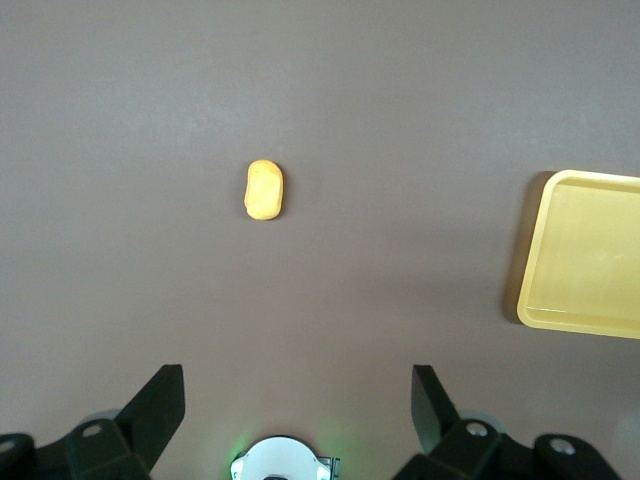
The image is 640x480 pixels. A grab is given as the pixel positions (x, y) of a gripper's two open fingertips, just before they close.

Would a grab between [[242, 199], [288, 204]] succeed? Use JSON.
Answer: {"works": true}

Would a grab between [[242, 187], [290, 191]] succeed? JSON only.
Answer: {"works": true}

